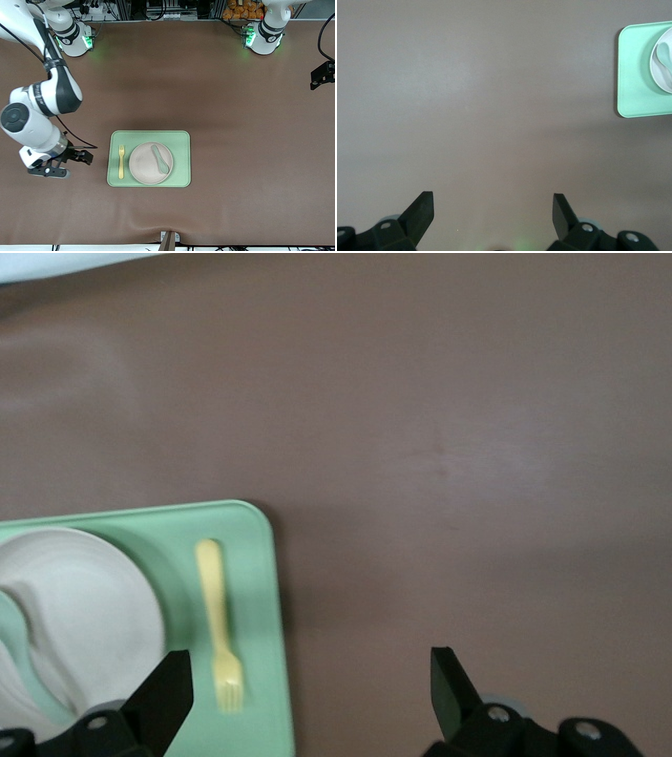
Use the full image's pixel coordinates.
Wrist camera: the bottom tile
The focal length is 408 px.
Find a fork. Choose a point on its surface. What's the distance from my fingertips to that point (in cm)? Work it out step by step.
Where the fingertips would meet: pixel (311, 654), depth ≈ 16.4 cm
Fork: pixel (219, 622), depth ≈ 37.4 cm
Ahead = object depth - fingertip depth = 37.4 - 16.4 = 21.0 cm
Right of the fingertips ≈ -9.9 cm
Down from the fingertips ≈ 4.7 cm
Straight-line distance = sqrt(ahead^2 + right^2 + down^2) = sqrt(21.0^2 + (-9.9)^2 + 4.7^2) = 23.7 cm
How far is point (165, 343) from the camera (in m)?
0.376
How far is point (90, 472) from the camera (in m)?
0.382
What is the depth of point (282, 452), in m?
0.372
